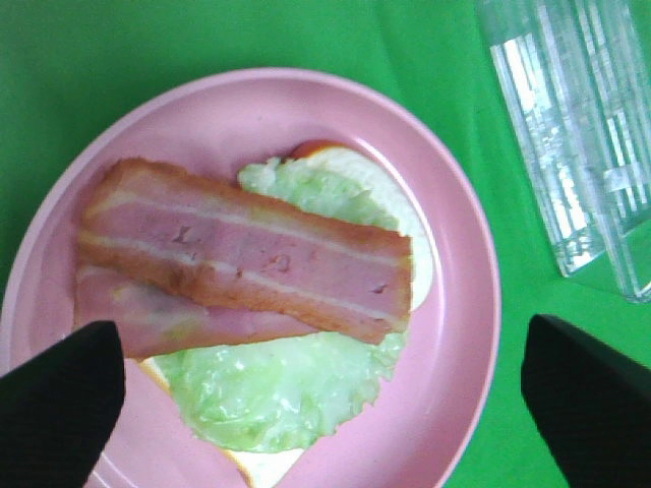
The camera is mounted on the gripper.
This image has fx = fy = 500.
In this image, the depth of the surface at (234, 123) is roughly 21 cm.
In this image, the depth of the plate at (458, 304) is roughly 25 cm.
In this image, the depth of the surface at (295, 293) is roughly 21 cm.
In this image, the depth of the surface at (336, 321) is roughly 21 cm.
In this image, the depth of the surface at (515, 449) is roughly 30 cm.
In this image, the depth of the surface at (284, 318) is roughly 20 cm.
